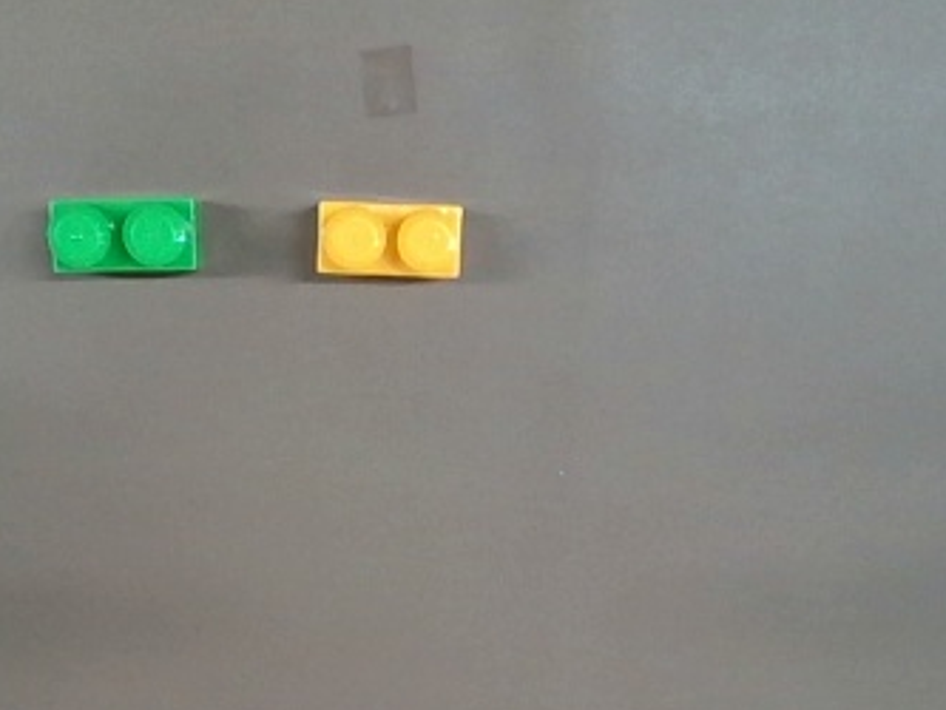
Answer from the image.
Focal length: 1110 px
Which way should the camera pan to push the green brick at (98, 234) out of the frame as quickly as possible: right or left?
right
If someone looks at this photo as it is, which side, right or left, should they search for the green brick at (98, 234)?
left
